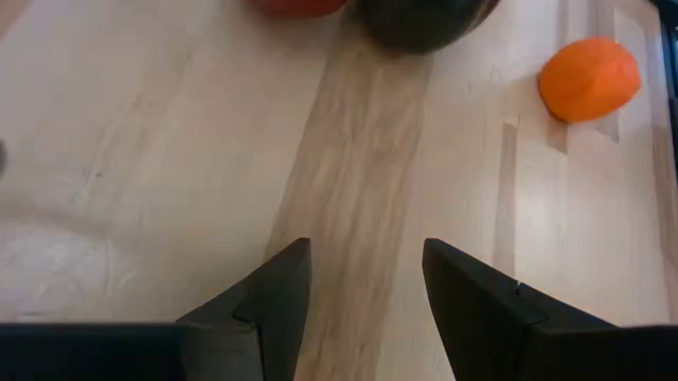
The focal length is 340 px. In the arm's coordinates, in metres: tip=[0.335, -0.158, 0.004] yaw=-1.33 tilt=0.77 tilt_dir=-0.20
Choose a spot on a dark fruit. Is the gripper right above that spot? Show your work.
Dark fruit: pixel (424, 21)
Where the gripper would land: (355, 259)
Offset right in the image ≈ 0.019 m
Offset up in the image ≈ 0.090 m
Image right, in the arm's axes = (cos(yaw), sin(yaw)) = (cos(-1.33), sin(-1.33)) = (0.238, -0.971)
Image up, in the arm's axes = (-sin(yaw), cos(yaw)) = (0.971, 0.238)
Move = offset right × image right + offset up × image up = 0.019 × (0.238, -0.971) + 0.090 × (0.971, 0.238) = (0.092, 0.003) m
Target = tip + move = (0.335, -0.158) + (0.092, 0.003) = (0.427, -0.155) m
Distance to move = √(0.092² + 0.003²) = 0.092 m
Lined up (within 0.02 m)? 0.092 ≥ 0.02, so no
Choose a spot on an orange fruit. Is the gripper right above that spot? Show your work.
Orange fruit: pixel (589, 78)
Where the gripper would land: (355, 259)
Offset right in the image ≈ 0.111 m
Offset up in the image ≈ 0.087 m
Image right, in the arm's axes = (cos(yaw), sin(yaw)) = (cos(-1.33), sin(-1.33)) = (0.238, -0.971)
Image up, in the arm's axes = (-sin(yaw), cos(yaw)) = (0.971, 0.238)
Move = offset right × image right + offset up × image up = 0.111 × (0.238, -0.971) + 0.087 × (0.971, 0.238) = (0.111, -0.087) m
Target = tip + move = (0.335, -0.158) + (0.111, -0.087) = (0.446, -0.245) m
Distance to move = √(0.111² + (-0.087)²) = 0.141 m
Lined up (within 0.02 m)? 0.141 ≥ 0.02, so no
